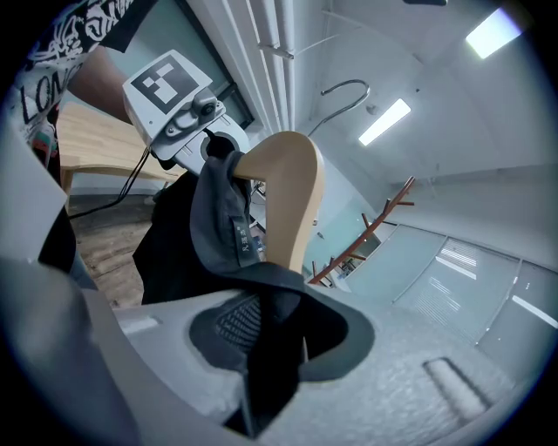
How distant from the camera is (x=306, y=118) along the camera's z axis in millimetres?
2888

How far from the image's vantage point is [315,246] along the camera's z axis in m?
3.294

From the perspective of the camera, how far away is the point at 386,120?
1.210 meters

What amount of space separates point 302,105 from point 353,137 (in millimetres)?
1374

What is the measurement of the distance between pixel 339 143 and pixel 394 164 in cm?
140.1

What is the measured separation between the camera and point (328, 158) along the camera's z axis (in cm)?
300.0

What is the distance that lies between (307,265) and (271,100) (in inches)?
141.22

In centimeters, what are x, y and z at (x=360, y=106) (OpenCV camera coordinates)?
(144.4, -204.1, 171.3)

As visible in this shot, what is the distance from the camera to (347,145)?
2870mm

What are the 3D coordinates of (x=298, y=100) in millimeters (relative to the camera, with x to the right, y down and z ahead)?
(356, -2299, 2013)

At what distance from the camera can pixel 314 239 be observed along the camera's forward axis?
327.8 centimetres

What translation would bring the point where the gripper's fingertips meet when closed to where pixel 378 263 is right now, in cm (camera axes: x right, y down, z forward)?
(179.6, 73.7, 190.1)

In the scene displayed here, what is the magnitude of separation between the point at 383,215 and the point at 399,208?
281.7 centimetres

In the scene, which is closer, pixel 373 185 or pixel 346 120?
pixel 346 120

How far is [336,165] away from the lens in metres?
2.995

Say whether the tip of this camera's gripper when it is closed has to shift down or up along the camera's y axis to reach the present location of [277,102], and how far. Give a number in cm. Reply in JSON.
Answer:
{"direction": "up", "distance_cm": 170.1}

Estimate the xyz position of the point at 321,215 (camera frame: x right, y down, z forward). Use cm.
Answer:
(102.0, -11.1, 318.7)

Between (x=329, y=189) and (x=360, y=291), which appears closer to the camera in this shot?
(x=360, y=291)

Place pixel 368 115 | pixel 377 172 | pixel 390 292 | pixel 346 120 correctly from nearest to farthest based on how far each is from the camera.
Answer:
pixel 390 292 → pixel 368 115 → pixel 346 120 → pixel 377 172

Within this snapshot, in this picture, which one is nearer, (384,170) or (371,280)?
(371,280)

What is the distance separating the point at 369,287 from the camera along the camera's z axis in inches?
71.78

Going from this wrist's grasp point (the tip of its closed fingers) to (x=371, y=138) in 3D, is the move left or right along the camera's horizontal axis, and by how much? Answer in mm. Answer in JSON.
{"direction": "right", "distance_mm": 1530}

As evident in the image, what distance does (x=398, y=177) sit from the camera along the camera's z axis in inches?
95.85

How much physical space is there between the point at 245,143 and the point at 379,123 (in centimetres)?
224.9

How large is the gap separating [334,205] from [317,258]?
1.438 metres

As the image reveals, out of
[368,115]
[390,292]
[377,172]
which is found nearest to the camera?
[390,292]

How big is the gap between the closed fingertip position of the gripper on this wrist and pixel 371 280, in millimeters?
2573
